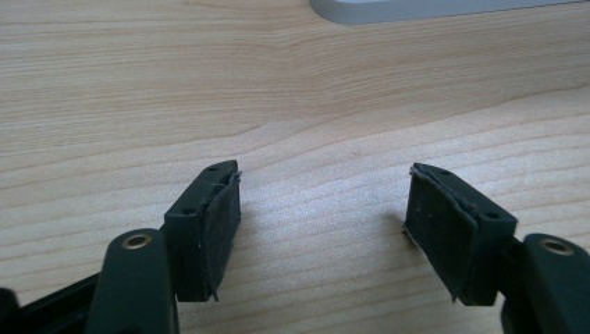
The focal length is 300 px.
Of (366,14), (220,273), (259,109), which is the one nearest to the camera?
(220,273)

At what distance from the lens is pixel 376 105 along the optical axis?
0.441 ft

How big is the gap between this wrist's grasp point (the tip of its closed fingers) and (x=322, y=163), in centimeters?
1.0

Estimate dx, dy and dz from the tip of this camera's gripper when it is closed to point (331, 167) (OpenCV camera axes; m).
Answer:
(0.004, -0.006, 0.006)

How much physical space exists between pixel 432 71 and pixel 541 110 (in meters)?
0.05

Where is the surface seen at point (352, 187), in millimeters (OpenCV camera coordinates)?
(22, 8, 114)

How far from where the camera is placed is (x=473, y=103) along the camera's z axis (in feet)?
0.44

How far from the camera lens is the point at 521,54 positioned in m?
0.15

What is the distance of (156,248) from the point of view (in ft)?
0.20

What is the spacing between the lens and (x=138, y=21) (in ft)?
0.53

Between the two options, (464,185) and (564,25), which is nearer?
(464,185)

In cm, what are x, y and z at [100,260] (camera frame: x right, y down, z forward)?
(-6.4, 3.1, 9.9)

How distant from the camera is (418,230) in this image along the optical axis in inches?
3.61

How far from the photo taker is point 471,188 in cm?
7.5

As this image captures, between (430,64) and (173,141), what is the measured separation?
12.6 centimetres

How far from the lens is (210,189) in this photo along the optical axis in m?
0.07

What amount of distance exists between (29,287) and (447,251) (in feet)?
0.41

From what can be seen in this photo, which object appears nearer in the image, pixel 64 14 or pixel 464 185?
pixel 464 185

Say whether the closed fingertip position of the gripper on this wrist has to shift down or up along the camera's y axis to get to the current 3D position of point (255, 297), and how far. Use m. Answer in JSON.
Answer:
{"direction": "down", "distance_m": 0.034}

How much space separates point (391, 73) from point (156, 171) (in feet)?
0.38

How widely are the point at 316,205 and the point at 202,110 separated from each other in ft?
0.21

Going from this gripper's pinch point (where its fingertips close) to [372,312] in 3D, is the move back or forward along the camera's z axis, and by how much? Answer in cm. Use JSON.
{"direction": "back", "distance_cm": 2.0}

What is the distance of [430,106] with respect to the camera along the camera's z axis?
0.13m

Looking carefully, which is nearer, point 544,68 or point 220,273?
point 220,273

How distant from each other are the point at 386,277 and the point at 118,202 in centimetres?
9.8

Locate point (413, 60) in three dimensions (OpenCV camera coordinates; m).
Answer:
(0.060, -0.053, 0.149)

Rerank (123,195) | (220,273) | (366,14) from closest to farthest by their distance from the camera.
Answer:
(220,273) < (123,195) < (366,14)
